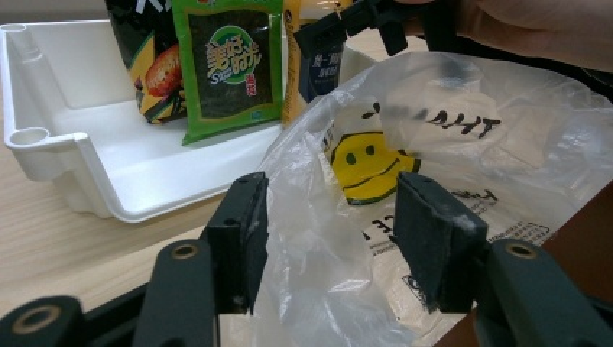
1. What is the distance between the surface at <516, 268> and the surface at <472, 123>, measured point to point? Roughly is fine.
240 millimetres
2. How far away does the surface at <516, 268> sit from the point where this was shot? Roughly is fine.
60 millimetres
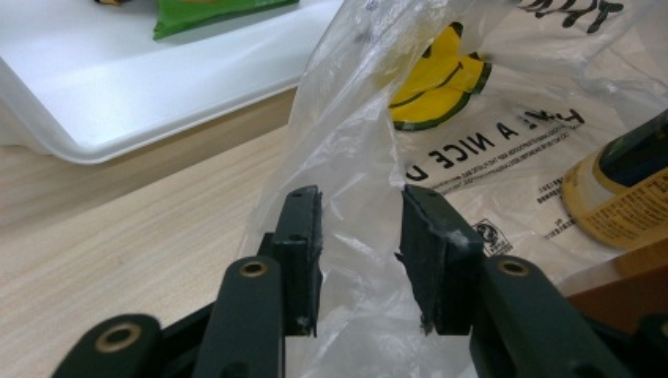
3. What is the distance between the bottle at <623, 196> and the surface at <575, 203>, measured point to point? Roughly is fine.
27 millimetres
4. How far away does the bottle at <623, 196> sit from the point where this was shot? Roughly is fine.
177 millimetres
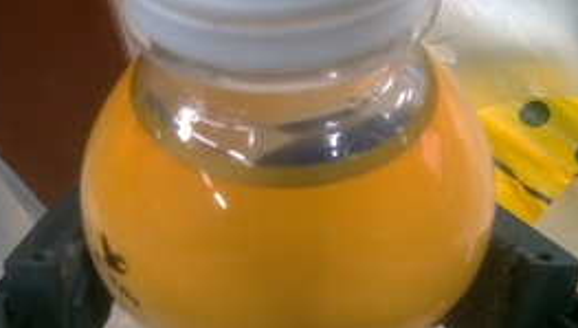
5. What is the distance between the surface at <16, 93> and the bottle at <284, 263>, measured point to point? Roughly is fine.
93 millimetres
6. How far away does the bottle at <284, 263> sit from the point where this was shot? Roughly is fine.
60 millimetres
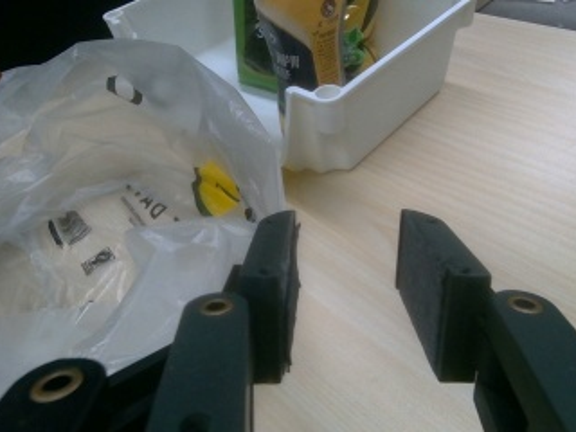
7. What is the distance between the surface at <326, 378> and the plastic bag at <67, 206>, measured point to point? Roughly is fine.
248 millimetres
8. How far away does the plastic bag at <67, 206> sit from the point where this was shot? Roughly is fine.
324 millimetres
